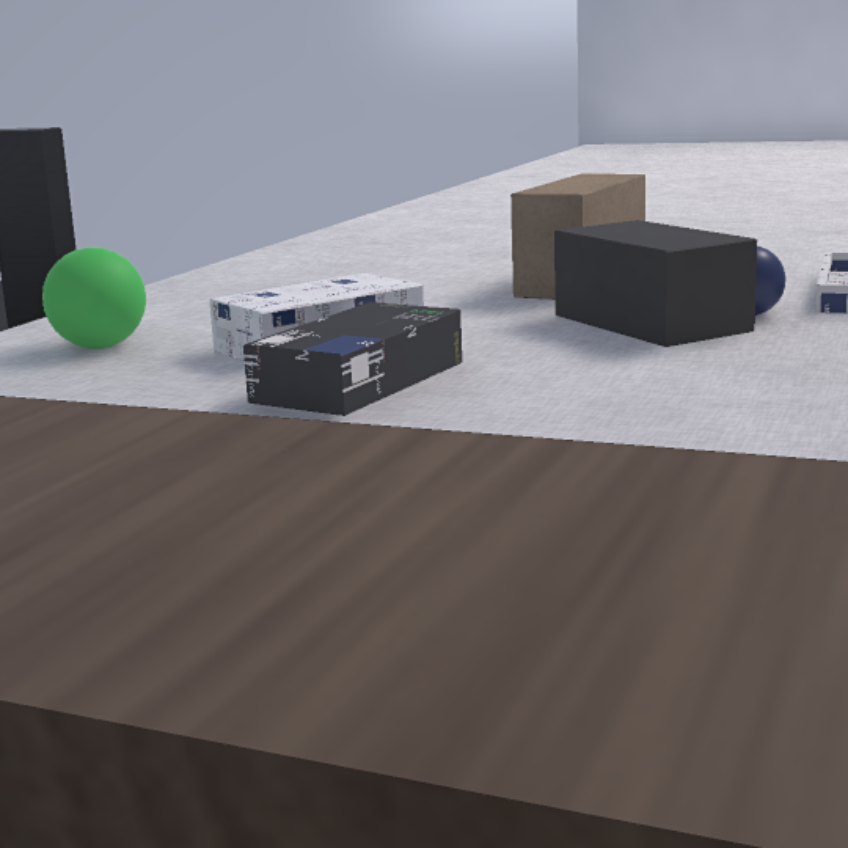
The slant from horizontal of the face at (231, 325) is 90 deg.
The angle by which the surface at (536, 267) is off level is 90 deg.
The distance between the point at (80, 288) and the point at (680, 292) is 0.319 m.
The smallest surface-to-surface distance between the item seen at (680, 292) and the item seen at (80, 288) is 0.235 m.
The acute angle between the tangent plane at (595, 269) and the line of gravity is 0 deg.
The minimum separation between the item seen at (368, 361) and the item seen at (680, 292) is 0.101 m.
